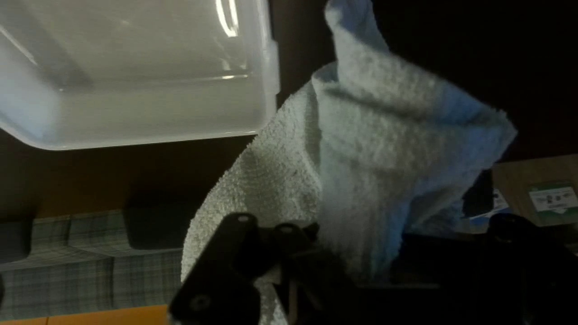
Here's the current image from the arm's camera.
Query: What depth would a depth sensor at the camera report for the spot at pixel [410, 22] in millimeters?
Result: 444 mm
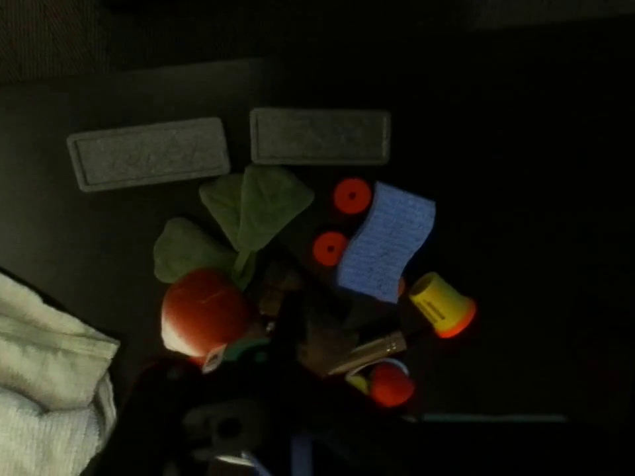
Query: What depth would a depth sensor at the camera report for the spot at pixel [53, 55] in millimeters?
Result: 1178 mm
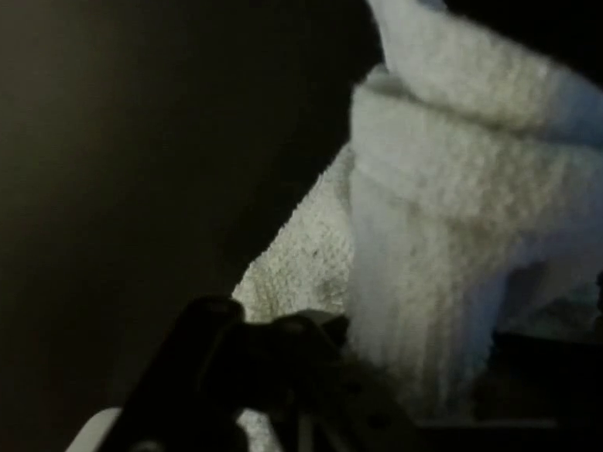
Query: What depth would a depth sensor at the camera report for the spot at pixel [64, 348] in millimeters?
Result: 332 mm
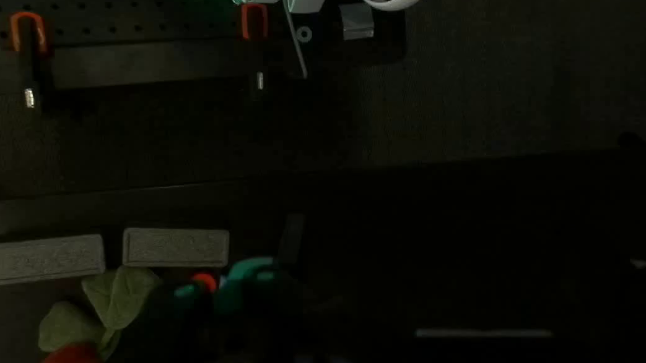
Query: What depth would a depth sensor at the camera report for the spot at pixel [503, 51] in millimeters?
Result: 1371 mm
